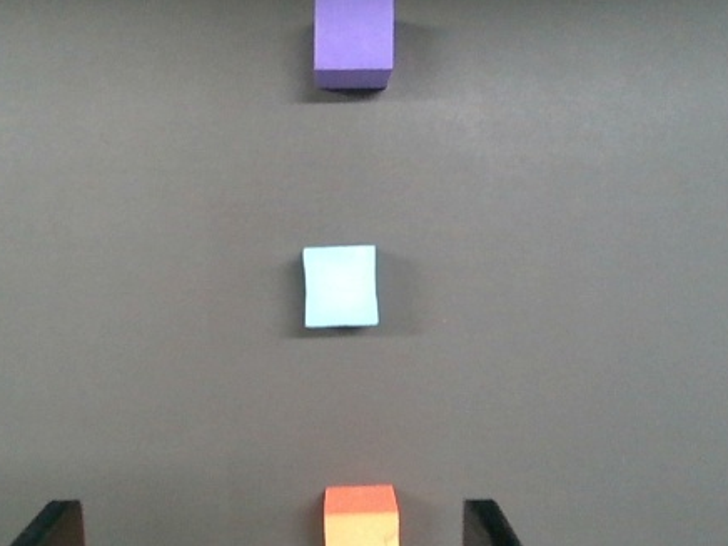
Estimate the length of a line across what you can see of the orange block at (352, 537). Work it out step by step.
Real size ~ 6.2 cm
Edges: (324, 539), (399, 536)
Size in pixels = sqrt((399 - 324)**2 + (539 - 536)**2) = 75 px
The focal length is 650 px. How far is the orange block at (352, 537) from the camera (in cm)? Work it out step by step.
Depth = focal length * real size / size in pixels = 650 * 6.2 / 75 = 53.7 cm
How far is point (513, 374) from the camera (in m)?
0.570
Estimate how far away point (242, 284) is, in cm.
57.6
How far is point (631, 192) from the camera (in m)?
0.554
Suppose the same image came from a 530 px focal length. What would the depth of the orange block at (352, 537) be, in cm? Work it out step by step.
Depth = focal length * real size / size in pixels = 530 * 6.2 / 75 = 43.8 cm
